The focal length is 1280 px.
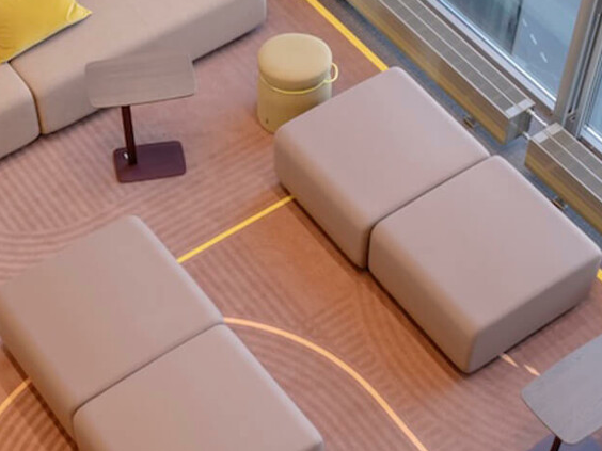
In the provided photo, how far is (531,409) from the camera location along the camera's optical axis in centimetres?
536

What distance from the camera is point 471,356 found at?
579 cm

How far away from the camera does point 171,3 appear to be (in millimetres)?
6989

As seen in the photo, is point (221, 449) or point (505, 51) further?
point (505, 51)

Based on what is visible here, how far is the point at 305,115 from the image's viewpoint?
252 inches

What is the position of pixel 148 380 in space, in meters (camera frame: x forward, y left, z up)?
(5.41, 0.65, -0.66)

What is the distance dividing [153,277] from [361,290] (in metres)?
1.10

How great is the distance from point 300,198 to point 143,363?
4.59 feet

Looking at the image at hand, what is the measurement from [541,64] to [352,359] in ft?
6.61

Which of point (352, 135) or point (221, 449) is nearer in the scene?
point (221, 449)

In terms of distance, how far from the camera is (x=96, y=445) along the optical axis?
5275 millimetres

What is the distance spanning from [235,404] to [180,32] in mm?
2448

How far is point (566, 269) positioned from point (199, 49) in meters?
2.51

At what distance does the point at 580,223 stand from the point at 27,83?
9.69 feet

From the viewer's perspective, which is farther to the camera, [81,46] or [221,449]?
[81,46]

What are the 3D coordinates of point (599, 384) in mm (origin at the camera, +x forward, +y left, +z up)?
(5192, -1211, -647)

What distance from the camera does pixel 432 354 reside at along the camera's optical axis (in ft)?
19.8

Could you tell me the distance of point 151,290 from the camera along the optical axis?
569cm

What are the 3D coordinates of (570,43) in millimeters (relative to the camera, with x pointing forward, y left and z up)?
(6471, -1351, 914)

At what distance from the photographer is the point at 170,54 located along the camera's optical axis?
6328 mm

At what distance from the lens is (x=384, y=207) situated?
6.07m
